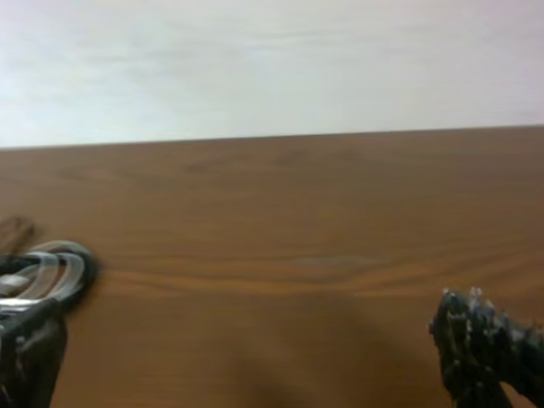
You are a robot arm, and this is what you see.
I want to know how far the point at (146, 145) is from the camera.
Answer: Its depth is about 59.4 cm.
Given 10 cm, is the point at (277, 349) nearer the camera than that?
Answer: No.
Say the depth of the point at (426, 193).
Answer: It's 45.1 cm away.
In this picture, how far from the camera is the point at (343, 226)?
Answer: 40.1 cm from the camera.
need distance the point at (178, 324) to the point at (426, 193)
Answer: Straight line: 32.2 cm.
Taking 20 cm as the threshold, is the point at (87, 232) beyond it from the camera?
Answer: Yes.
